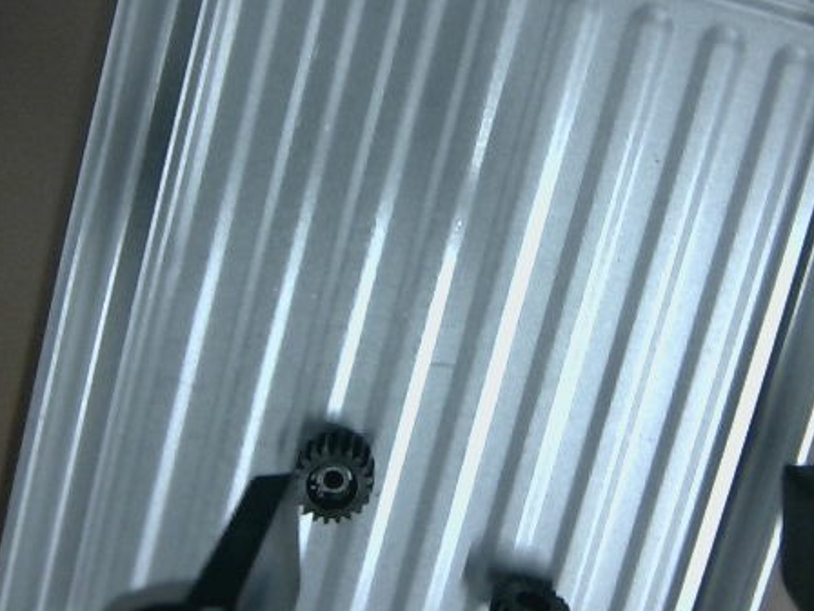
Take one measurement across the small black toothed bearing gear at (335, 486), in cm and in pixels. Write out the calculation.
Real size: about 2.3 cm
Edge pixels: (335, 430), (335, 520)
Apparent size = 520 - 430 = 90 px
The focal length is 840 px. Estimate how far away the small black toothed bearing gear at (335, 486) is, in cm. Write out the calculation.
Distance = focal length * real size / apparent size = 840 * 2.3 / 90 = 21.5 cm
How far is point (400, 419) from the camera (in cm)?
23.0
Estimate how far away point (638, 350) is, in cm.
23.1
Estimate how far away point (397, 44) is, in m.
0.22
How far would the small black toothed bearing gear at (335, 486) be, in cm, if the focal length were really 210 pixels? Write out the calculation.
Distance = focal length * real size / apparent size = 210 * 2.3 / 90 = 5.4 cm
